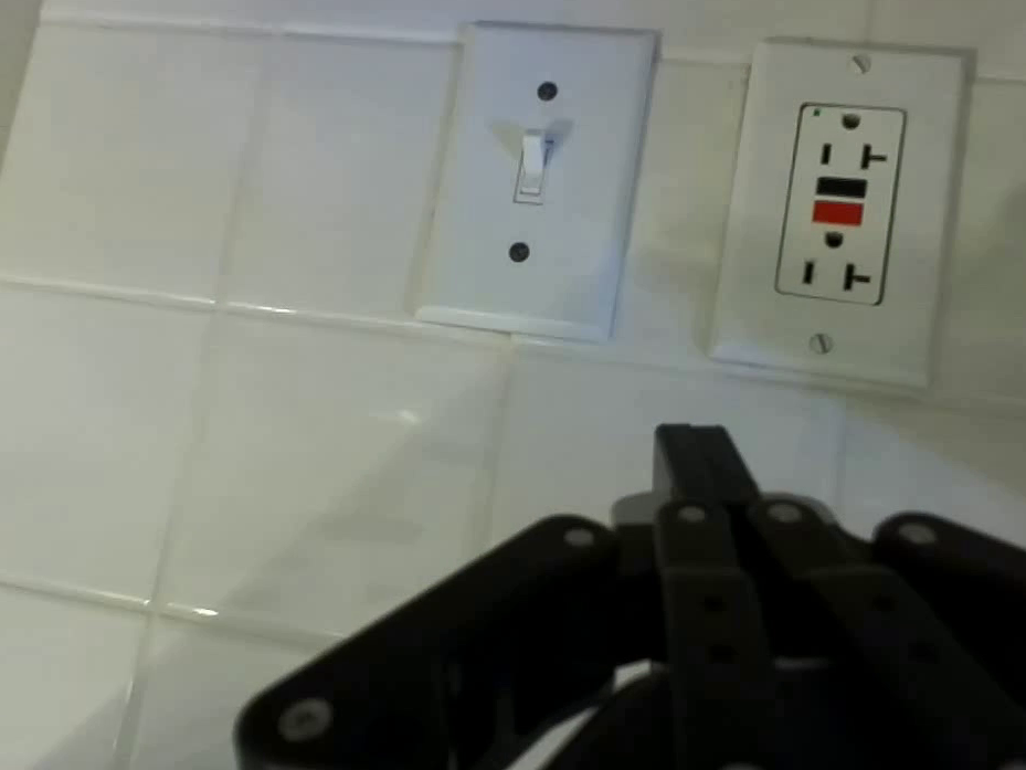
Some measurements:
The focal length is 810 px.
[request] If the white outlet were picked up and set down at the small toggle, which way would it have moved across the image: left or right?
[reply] left
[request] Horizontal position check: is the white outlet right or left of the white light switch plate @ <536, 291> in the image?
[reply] right
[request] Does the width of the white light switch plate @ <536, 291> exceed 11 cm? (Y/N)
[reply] N
